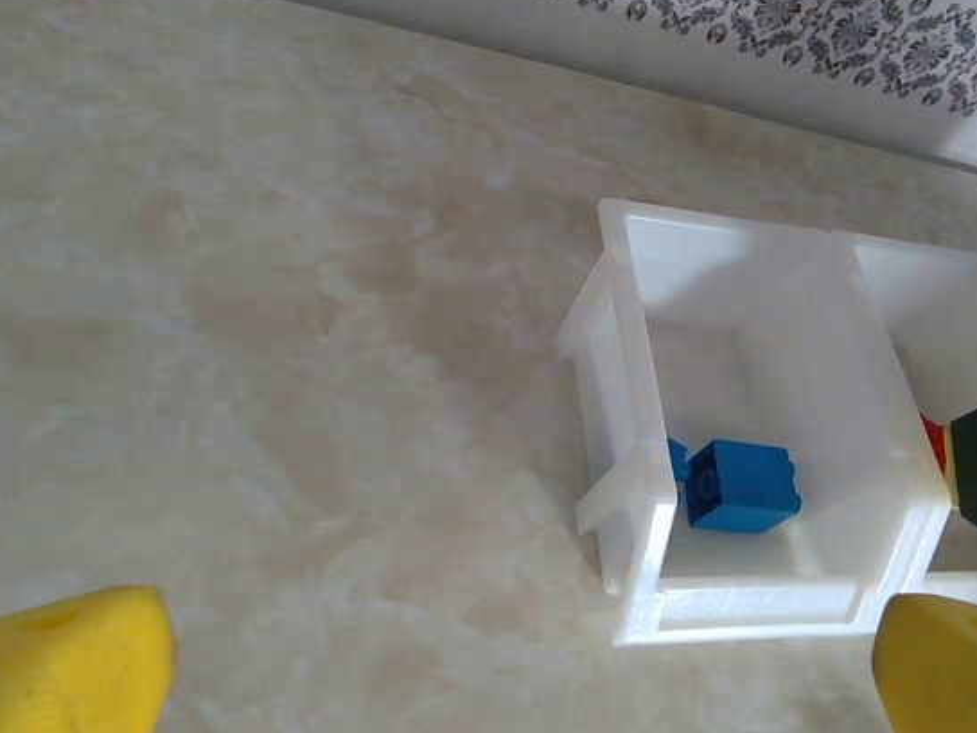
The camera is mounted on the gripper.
the blue bricks lateral side ... Right
measured depth of the blue bricks ... 31.2 centimeters
